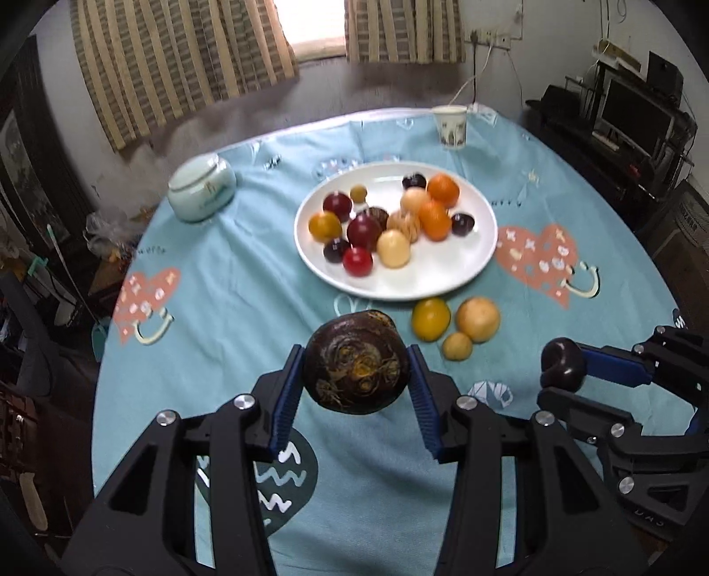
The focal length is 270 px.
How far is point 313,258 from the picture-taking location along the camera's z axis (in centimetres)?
30.9

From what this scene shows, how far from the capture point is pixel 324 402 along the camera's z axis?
0.10 metres

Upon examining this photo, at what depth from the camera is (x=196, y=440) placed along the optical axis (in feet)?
0.20

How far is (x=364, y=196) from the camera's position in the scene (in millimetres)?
380

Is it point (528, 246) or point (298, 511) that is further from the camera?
point (528, 246)

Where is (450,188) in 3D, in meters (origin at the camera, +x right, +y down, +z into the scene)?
(0.130, -0.124, 0.337)

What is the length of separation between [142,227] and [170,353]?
941 mm

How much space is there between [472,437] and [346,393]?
5.4 cm

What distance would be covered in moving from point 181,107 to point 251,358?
109.8cm

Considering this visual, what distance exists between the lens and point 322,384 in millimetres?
104

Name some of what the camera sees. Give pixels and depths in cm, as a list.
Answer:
- tan fruit [477, 319]: 23.7 cm
- yellow fruit [431, 319]: 24.3 cm
- white plate [461, 266]: 29.6 cm
- teal cloth [213, 319]: 29.9 cm
- pale green lidded jar [202, 188]: 38.8 cm
- paper cup [451, 126]: 43.4 cm

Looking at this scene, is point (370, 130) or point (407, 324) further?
point (370, 130)

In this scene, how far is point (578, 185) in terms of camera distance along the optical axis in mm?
363

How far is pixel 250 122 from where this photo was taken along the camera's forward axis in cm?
94.8

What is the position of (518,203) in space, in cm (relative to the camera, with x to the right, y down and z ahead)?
(25.7, -12.1, 35.9)

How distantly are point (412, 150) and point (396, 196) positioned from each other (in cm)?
16.5

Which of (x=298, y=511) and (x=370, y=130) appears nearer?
(x=298, y=511)

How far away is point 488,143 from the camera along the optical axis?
1.568 ft
